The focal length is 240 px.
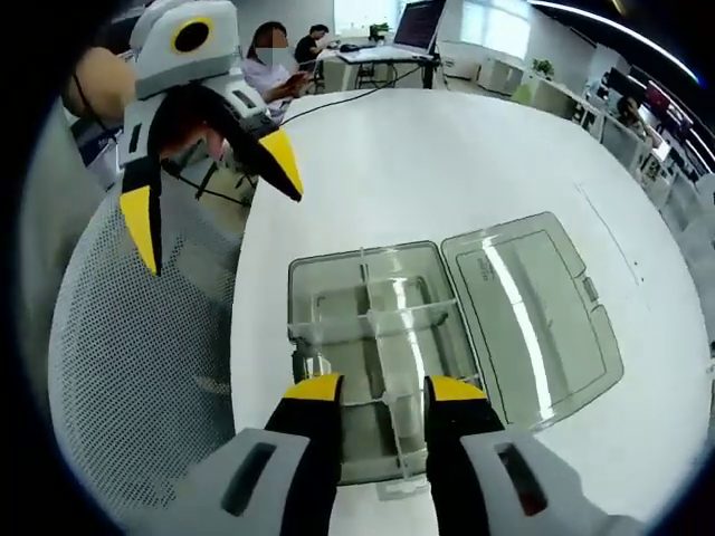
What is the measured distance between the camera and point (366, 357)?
18.2 cm

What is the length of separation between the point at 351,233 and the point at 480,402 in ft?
0.68

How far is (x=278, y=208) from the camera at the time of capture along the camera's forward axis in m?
0.28

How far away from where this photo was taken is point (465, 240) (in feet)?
0.61

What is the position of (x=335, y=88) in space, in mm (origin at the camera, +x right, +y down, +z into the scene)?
(-409, -1847, 1817)

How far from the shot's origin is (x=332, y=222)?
25.9 cm

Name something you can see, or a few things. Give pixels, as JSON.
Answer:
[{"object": "transparent divider", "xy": [393, 335]}, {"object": "clear compartment box", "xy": [335, 285]}]

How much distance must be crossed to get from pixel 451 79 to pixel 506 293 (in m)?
4.56

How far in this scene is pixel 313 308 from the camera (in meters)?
0.20

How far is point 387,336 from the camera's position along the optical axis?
7.53 inches

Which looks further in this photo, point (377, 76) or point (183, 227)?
point (377, 76)

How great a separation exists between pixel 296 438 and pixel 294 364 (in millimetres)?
88

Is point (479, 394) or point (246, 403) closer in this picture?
point (479, 394)

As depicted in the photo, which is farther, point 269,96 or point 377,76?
point 377,76

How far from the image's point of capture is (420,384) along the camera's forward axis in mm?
170

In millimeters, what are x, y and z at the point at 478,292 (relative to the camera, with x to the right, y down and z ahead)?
(79, 15, 170)

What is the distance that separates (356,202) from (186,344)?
9.75 inches

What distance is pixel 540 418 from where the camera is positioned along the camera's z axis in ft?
0.36
